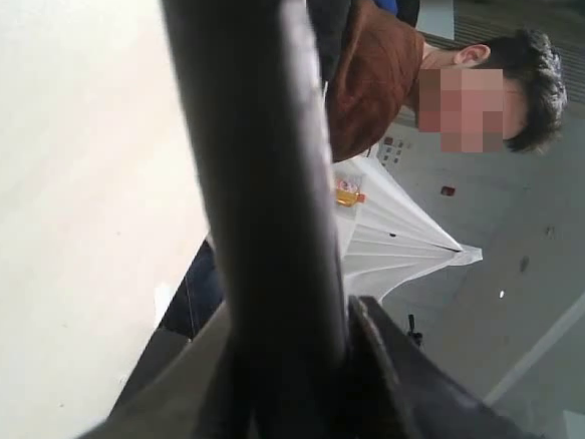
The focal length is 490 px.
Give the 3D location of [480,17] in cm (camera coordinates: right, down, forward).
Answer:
(123.1, -132.7, 321.6)

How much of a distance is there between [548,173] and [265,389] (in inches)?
162.74

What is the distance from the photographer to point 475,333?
435.2cm

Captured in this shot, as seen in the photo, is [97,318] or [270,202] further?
[97,318]

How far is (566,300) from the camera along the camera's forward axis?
11.470ft

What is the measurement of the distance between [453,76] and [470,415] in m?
0.897

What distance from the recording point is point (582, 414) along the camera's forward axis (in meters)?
3.824

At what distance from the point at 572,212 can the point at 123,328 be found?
12.619 ft

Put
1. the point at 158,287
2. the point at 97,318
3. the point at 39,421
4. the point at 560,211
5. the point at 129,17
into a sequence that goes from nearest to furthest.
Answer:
the point at 129,17 → the point at 39,421 → the point at 97,318 → the point at 158,287 → the point at 560,211

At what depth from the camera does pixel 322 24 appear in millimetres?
740

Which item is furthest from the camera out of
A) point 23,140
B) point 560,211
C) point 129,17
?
point 560,211

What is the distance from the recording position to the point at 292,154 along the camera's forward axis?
0.205 ft

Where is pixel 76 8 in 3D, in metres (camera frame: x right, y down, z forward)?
(-0.060, -0.059, 0.137)

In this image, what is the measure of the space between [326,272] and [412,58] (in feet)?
2.889

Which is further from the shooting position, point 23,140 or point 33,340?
point 33,340

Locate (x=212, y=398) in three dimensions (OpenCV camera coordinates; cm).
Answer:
(-1.2, 2.6, 7.4)

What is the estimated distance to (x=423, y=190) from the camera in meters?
4.547

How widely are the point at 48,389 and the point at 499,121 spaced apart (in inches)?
33.55

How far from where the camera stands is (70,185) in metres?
0.164

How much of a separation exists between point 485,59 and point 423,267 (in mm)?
1758

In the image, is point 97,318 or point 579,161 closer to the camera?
point 97,318

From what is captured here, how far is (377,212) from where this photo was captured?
7.516 feet

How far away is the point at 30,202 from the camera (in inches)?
5.72
